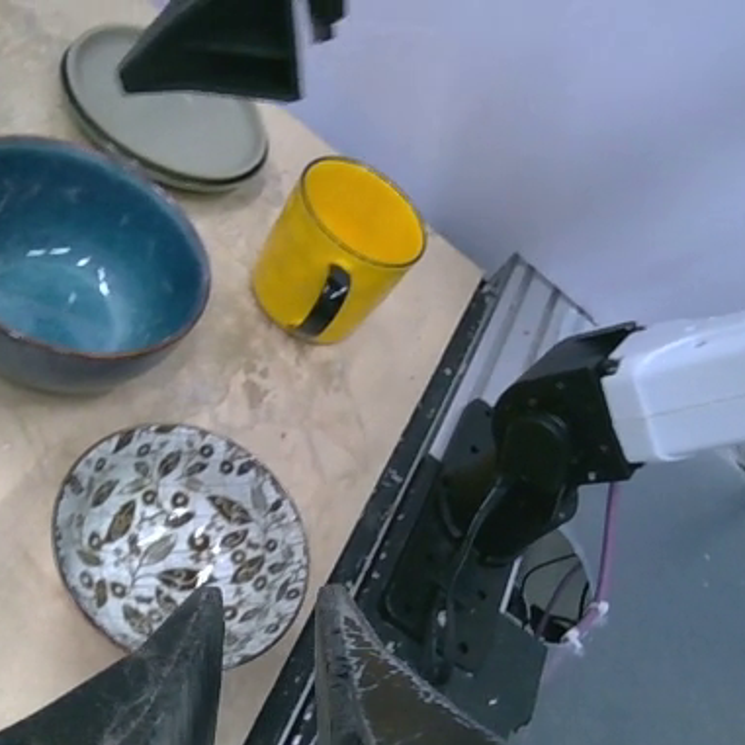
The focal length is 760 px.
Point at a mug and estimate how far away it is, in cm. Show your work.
Pixel: (331, 216)
Endpoints: (272, 320), (389, 181)
Apparent size = sqrt((389 - 272)^2 + (320 - 181)^2) = 182 px
True size ≈ 11.6 cm
Distance = focal length * true size / apparent size = 760 * 11.6 / 182 = 48.4 cm
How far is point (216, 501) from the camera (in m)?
0.39
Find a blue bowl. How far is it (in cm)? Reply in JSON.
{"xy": [65, 268], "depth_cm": 43.4}
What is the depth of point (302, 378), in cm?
49.4
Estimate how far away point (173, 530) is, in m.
0.38
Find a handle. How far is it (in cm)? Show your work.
Pixel: (335, 292)
Endpoints: (307, 336), (345, 270)
Apparent size = sqrt((345 - 307)^2 + (336 - 270)^2) = 76 px
True size ≈ 4.6 cm
Distance = focal length * true size / apparent size = 760 * 4.6 / 76 = 46.0 cm
